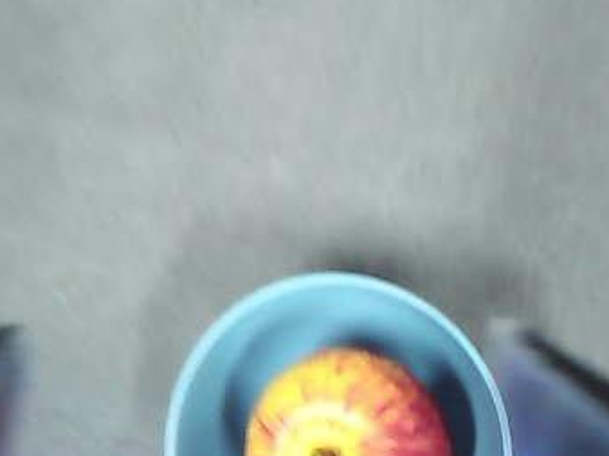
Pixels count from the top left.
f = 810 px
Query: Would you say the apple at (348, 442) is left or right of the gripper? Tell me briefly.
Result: The apple at (348, 442)? right.
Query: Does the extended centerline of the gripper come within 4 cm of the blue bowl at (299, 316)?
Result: No
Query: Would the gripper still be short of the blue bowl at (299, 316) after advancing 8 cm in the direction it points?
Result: Yes
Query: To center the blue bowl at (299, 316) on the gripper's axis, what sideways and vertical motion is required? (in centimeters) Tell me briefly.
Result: Go 1.3 cm to the right and 9.2 cm down.
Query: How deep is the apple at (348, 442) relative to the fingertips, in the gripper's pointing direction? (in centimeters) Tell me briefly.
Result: The apple at (348, 442) is 11.0 cm ahead.
